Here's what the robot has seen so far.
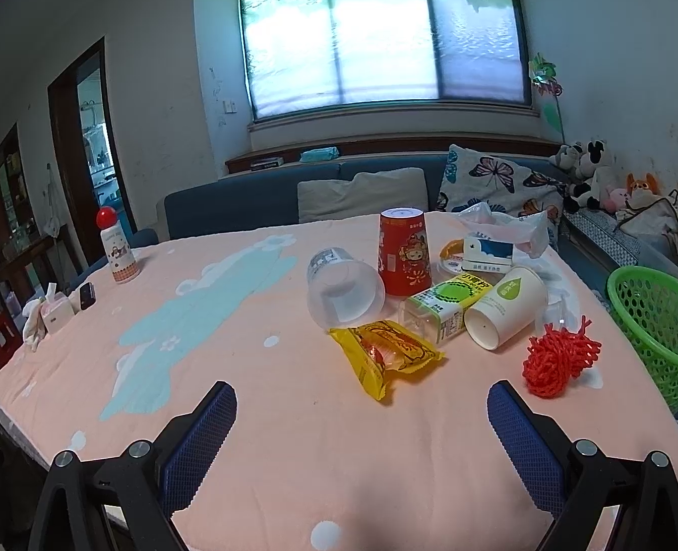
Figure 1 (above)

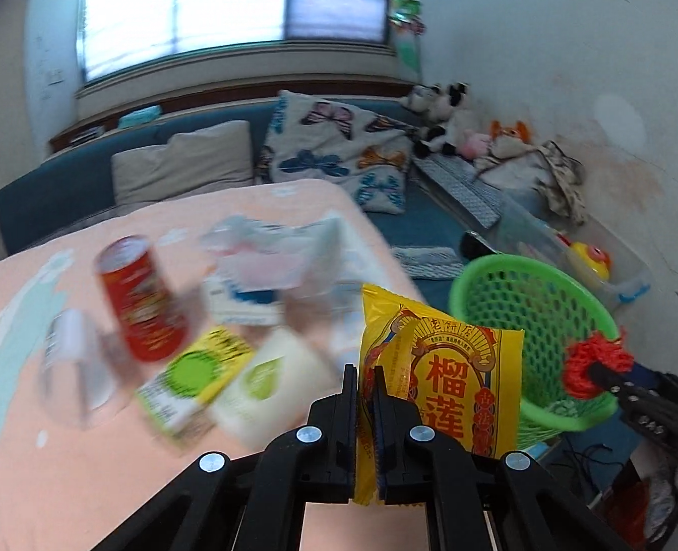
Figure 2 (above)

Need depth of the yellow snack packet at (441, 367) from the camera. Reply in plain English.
I'd estimate 4.5 in.
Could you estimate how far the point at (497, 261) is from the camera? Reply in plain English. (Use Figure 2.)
It's roughly 15.7 in from the lens.
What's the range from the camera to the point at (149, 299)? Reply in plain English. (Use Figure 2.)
The camera is 9.2 in from the point at (149, 299).
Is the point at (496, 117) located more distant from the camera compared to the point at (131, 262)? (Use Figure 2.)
yes
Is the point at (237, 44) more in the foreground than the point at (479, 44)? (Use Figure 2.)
no
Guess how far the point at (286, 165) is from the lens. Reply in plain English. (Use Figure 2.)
It's roughly 43.4 in from the lens.
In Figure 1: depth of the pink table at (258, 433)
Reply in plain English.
I'd estimate 10.1 in.
